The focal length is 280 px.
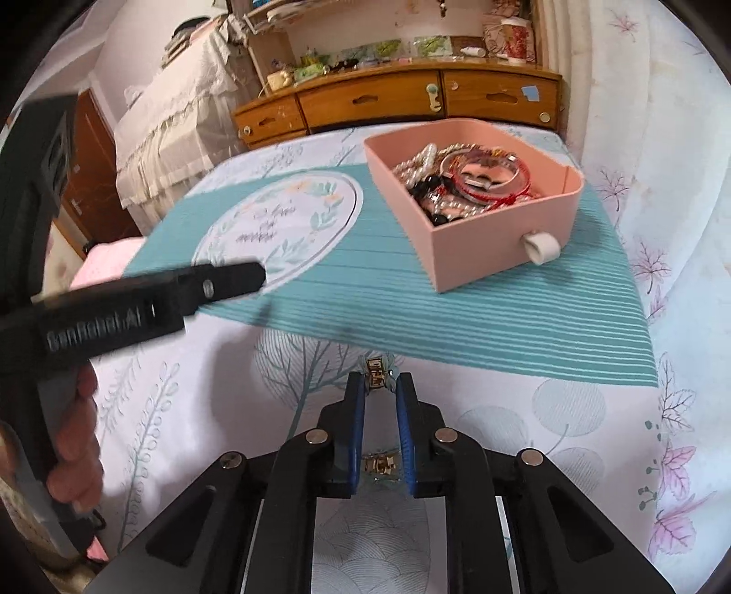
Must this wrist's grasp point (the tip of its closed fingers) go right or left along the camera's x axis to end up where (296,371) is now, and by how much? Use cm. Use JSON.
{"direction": "left", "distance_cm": 4.6}

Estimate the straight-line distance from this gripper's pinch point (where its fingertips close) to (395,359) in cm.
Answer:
2.5

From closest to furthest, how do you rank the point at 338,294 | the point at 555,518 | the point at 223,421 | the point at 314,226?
the point at 555,518
the point at 223,421
the point at 338,294
the point at 314,226

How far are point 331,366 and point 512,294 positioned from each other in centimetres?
11.6

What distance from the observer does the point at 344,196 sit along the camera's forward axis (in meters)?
0.271

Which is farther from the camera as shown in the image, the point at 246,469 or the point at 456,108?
the point at 456,108

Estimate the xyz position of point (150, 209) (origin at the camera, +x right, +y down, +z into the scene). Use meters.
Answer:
(-1.930, -0.910, 1.748)

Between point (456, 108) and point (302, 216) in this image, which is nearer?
point (302, 216)

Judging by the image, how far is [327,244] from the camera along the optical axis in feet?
0.738

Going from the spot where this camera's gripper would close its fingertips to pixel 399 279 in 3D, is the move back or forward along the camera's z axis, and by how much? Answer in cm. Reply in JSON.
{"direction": "forward", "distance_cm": 5.6}

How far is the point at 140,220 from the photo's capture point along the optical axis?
6.465 feet

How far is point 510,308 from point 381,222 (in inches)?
5.12

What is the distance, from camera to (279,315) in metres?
0.186

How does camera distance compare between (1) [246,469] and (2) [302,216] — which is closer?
(1) [246,469]

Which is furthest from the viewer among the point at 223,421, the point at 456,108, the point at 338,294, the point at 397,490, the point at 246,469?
the point at 456,108

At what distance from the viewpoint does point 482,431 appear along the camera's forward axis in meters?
0.116

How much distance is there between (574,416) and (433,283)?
0.365 ft

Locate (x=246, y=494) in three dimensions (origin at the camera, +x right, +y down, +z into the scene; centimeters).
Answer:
(-3.4, 4.8, 5.8)

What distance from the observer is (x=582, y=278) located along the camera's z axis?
0.503 feet

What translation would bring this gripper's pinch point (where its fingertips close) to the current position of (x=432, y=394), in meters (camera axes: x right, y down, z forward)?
(0.028, 0.003, 0.003)

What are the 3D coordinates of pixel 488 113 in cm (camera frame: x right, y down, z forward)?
(38.0, -66.6, 70.2)

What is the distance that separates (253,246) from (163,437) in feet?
0.628

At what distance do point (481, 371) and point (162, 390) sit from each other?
224 millimetres

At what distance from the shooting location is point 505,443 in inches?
4.35

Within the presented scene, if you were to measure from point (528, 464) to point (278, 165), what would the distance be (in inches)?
18.80

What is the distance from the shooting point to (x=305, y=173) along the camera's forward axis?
0.335 meters

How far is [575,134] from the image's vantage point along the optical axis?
1.628 ft
